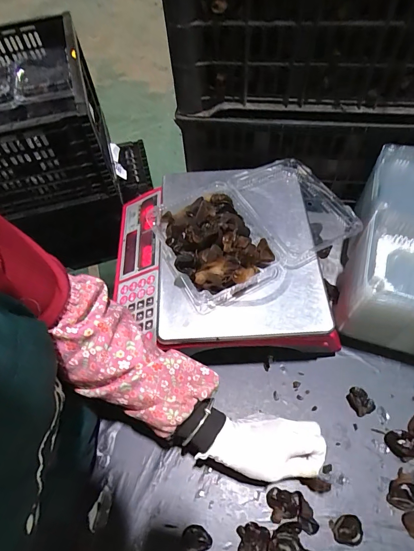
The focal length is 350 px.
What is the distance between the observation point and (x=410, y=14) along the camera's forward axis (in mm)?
397

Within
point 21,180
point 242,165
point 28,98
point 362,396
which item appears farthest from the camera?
point 28,98

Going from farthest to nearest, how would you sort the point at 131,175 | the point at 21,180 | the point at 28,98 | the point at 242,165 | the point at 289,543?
the point at 131,175, the point at 28,98, the point at 21,180, the point at 242,165, the point at 289,543

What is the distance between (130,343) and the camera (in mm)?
377

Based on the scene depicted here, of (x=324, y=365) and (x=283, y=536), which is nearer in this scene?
(x=283, y=536)

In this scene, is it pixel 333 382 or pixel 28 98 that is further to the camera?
pixel 28 98

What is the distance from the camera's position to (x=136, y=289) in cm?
52.9

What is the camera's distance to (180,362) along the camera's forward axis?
39.0 cm

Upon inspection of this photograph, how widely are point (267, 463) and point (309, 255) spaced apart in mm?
265

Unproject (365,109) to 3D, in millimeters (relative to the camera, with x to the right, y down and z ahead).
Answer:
(228, -238, 498)

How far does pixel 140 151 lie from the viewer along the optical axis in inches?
41.78

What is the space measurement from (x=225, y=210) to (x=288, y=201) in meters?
0.116

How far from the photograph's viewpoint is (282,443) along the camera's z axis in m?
0.388

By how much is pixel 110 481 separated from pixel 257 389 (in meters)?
0.226

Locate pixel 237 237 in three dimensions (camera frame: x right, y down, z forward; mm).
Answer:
(41, -52, 468)

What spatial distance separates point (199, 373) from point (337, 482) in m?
0.227

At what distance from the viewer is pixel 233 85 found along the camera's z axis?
509 millimetres

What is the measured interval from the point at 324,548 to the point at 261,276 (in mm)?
326

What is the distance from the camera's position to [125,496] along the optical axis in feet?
1.429

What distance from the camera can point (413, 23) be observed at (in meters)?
0.408

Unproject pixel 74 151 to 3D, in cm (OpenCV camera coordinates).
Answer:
(-24.1, -22.7, 63.3)

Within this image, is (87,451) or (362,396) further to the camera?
(362,396)

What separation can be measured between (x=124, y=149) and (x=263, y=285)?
823mm
